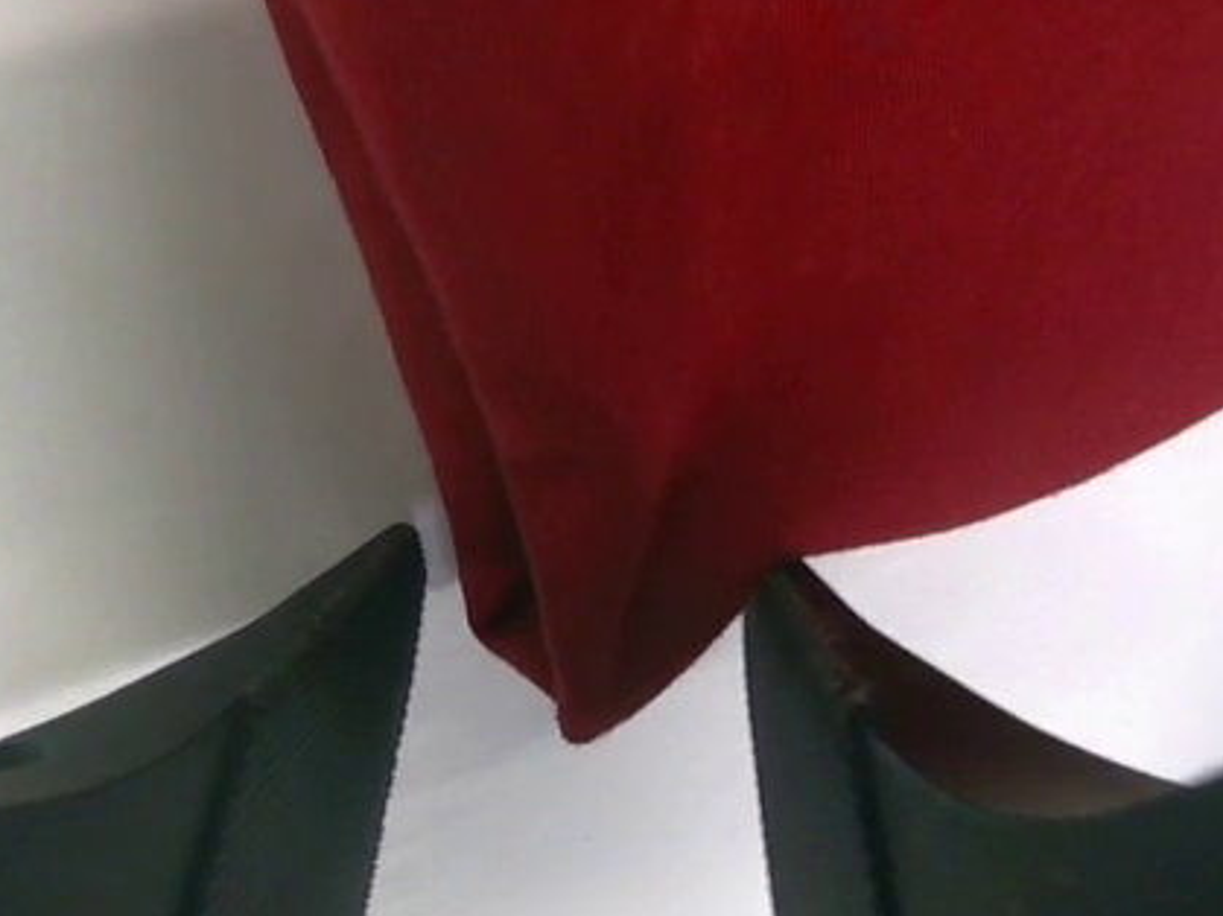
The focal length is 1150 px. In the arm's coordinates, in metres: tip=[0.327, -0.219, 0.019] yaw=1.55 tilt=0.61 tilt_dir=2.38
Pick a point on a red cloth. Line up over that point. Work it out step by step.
Red cloth: at (856, 115)
Going straight down, the gripper lands at: (572, 544)
Gap right in the image ≈ 0.039 m
Gap up in the image ≈ 0.052 m
Image right, in the arm's axes = (cos(yaw), sin(yaw)) = (cos(1.55), sin(1.55)) = (0.021, 1.000)
Image up, in the arm's axes = (-sin(yaw), cos(yaw)) = (-1.000, 0.021)
Move = gap right × image right + gap up × image up = 0.039 × (0.021, 1.000) + 0.052 × (-1.000, 0.021) = (-0.051, 0.040) m
Target = tip + move = (0.327, -0.219) + (-0.051, 0.040) = (0.276, -0.179) m
Distance to move = √((-0.051)² + 0.040²) = 0.065 m
Lined up already (within 0.02 m)? 0.065 ≥ 0.02, so no
